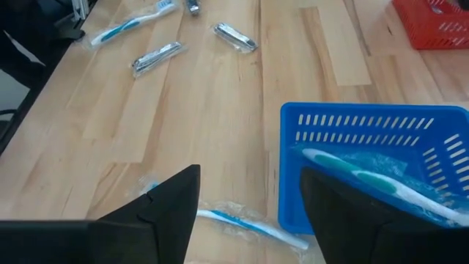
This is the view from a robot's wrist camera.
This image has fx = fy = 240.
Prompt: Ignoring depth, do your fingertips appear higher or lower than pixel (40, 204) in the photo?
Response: Higher.

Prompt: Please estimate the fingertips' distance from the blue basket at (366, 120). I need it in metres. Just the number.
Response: 0.162

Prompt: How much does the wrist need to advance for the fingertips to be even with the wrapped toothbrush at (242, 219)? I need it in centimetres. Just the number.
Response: 8.4

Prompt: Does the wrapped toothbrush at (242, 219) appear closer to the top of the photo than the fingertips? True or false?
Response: False.

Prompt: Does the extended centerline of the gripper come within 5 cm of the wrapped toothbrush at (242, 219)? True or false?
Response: False.

